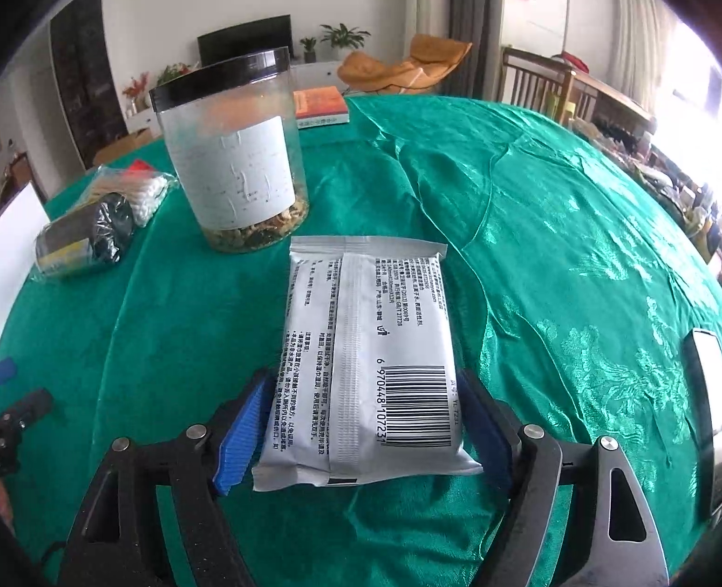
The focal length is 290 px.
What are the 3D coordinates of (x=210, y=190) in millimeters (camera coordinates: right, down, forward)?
(-84, -58, 138)

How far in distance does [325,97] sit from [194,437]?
1.515 feet

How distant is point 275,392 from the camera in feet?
0.326

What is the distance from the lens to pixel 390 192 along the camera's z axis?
22.8 cm

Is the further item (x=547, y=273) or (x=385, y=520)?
(x=547, y=273)

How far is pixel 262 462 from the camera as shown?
8.4cm

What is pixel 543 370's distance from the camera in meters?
0.128

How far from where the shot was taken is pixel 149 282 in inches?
6.86

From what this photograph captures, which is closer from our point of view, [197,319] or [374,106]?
[197,319]

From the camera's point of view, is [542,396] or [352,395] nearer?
[352,395]

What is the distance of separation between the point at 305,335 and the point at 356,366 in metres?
0.025

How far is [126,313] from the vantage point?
0.513ft

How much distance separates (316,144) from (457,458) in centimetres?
32.8

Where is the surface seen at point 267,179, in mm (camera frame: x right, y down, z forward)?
(-53, -65, 149)

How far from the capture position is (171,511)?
8.3cm

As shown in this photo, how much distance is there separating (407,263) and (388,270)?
1.2cm

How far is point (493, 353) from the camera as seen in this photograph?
5.38 inches
